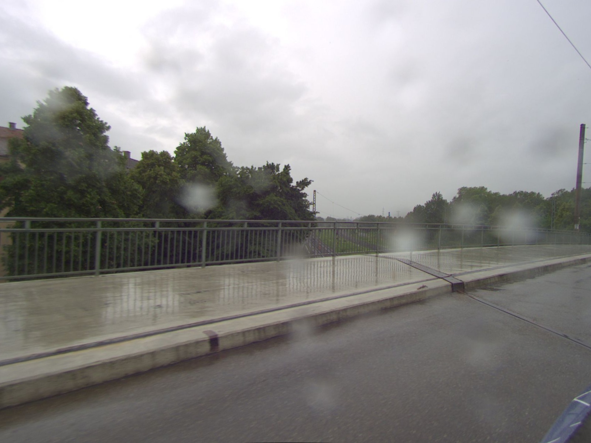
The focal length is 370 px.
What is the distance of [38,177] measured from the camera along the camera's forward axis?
83.6 ft

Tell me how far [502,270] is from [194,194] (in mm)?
39443

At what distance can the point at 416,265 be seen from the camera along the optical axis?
33.9 feet

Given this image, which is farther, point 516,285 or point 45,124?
point 45,124

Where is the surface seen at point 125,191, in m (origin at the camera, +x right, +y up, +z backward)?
(-14.11, 2.42, -30.26)

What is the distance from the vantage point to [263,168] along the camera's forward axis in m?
38.3

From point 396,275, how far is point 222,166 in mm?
43177

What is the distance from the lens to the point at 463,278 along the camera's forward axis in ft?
27.8

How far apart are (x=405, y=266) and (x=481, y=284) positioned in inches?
77.6

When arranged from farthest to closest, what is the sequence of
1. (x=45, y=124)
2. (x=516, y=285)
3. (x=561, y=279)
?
(x=45, y=124), (x=561, y=279), (x=516, y=285)

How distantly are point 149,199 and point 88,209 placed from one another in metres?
10.4

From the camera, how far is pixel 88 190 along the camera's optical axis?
2627 cm

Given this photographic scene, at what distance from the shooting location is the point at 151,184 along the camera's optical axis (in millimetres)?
37885

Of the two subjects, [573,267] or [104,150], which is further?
[104,150]

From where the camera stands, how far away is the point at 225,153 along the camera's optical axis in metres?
48.0

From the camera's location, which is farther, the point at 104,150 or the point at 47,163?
the point at 104,150

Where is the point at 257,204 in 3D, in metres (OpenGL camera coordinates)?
(-3.58, 1.53, -34.16)

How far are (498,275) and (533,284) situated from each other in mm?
818

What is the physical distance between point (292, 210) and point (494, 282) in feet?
84.5

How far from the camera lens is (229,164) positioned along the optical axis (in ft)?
167

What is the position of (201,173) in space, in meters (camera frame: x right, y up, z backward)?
(-11.88, 5.87, -46.18)

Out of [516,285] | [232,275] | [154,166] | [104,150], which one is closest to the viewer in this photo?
[232,275]

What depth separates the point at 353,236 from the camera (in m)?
12.9
